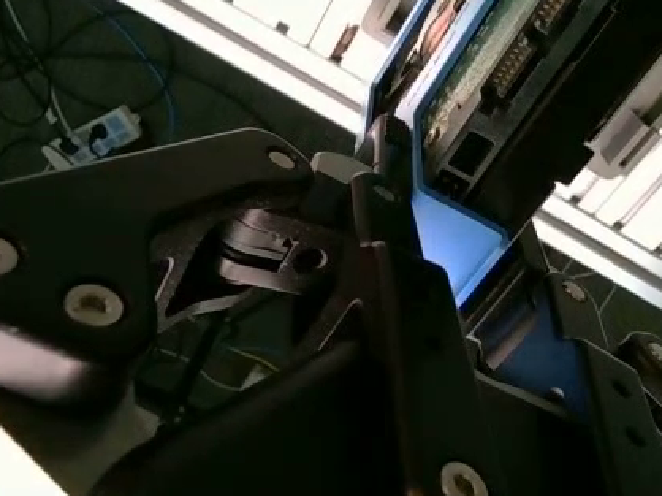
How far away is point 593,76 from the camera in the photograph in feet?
0.384

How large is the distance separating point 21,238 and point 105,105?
1.400m

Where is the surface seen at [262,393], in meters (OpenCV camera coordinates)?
(-0.008, 0.017, 0.076)

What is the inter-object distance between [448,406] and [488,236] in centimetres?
6.4

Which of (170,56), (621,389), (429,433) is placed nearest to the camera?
(429,433)

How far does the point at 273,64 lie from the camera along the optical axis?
1.402 feet

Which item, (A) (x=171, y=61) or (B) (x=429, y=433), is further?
(A) (x=171, y=61)

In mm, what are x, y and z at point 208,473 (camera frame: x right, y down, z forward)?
(-12, 22, 64)

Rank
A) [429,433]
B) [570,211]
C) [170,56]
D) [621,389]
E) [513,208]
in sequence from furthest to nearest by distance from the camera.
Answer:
1. [170,56]
2. [570,211]
3. [513,208]
4. [621,389]
5. [429,433]

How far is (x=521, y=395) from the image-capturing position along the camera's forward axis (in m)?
0.096

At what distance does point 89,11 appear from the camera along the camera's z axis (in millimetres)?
1271

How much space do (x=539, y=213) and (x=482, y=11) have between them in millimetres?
334

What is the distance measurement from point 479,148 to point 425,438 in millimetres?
75

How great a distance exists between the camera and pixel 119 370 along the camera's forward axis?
2.78 inches

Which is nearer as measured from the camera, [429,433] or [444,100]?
[429,433]

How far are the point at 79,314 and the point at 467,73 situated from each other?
4.04 inches

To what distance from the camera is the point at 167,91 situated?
4.376 ft

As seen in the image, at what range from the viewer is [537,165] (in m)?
0.128

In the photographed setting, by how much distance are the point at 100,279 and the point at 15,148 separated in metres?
1.543

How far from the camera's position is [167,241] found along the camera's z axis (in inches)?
3.63

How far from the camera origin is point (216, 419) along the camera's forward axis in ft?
0.231

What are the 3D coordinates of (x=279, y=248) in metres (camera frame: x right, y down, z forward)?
(-0.009, 0.000, 0.111)
